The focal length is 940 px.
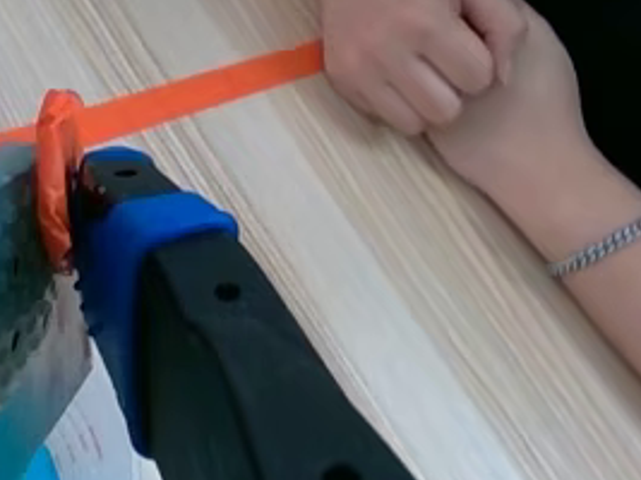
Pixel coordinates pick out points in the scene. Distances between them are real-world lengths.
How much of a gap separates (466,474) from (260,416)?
393 mm

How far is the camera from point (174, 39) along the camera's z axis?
0.479 metres

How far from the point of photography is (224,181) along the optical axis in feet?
1.491

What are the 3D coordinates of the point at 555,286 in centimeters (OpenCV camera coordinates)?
(12.4, 2.4, 53.8)

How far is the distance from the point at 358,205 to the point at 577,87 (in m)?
0.144

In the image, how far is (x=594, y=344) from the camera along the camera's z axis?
1.744 ft

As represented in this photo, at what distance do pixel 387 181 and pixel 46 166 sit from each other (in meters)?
0.397

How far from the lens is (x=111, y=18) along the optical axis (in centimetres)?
46.4

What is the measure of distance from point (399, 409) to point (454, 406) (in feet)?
0.104

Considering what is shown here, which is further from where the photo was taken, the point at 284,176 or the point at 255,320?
the point at 284,176

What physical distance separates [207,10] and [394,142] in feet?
0.411

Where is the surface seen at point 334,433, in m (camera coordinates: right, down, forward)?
(0.001, 0.015, 0.074)

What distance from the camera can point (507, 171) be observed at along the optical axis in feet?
1.703

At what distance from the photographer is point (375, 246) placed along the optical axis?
1.591 ft

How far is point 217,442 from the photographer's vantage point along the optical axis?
8.0cm

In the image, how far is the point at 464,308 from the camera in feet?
1.629

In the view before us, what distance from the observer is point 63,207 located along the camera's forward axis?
0.398 ft

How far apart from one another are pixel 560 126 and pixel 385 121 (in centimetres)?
9.1

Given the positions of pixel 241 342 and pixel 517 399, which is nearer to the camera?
pixel 241 342

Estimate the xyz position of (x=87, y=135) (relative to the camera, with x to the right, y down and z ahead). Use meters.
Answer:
(-0.108, -0.048, 0.424)
